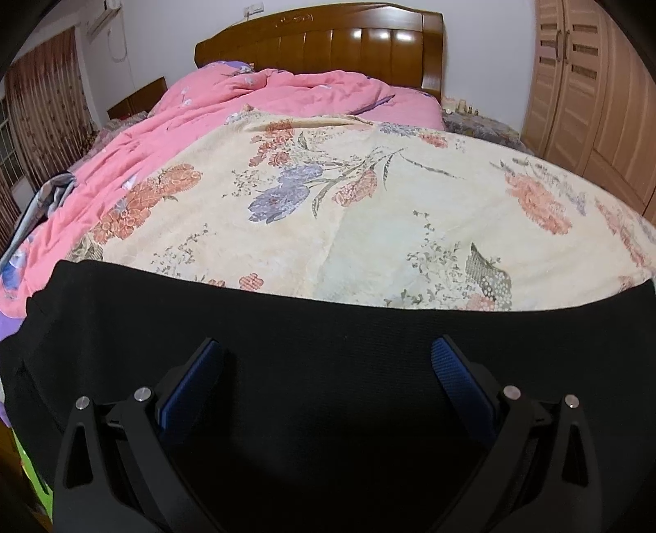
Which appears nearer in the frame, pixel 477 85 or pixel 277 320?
pixel 277 320

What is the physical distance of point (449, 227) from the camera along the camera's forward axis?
182 mm

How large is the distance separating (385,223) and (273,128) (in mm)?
279

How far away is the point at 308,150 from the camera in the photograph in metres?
0.310

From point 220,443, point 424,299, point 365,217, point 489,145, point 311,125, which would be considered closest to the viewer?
point 220,443

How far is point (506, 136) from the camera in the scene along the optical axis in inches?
37.56

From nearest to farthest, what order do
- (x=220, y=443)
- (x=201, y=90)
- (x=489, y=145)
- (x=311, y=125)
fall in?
(x=220, y=443) < (x=489, y=145) < (x=311, y=125) < (x=201, y=90)

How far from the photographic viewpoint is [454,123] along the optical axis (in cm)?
101.7

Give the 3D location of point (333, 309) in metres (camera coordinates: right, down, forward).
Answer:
(0.003, 0.020, 0.127)

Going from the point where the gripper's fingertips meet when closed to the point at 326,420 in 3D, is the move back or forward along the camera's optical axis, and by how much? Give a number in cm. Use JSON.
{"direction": "back", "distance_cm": 2.3}

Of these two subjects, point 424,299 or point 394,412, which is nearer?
point 394,412

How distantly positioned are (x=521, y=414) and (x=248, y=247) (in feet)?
0.633

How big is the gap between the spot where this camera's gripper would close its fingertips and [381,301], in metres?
0.038

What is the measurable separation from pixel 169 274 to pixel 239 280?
2.50 inches

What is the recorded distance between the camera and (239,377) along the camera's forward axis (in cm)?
11.2

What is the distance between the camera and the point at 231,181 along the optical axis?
26.8 cm

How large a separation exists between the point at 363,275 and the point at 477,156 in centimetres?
25.2

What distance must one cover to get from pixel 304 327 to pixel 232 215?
14.9cm

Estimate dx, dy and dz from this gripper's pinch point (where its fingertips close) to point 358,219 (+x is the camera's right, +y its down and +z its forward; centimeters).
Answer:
(2.6, -7.4, 6.5)

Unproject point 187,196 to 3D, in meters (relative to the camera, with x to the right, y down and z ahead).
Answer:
(-0.154, -0.082, 0.243)

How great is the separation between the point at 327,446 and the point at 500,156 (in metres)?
0.381

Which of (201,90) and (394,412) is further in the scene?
(201,90)

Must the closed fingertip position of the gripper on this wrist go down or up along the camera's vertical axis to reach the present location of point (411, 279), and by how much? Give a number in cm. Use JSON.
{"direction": "up", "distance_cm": 2.9}

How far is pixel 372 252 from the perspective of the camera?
0.171 meters

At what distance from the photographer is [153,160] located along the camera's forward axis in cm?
47.1

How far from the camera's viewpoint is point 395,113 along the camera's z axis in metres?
0.765

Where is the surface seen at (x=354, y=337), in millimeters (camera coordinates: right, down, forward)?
(13, 33, 119)
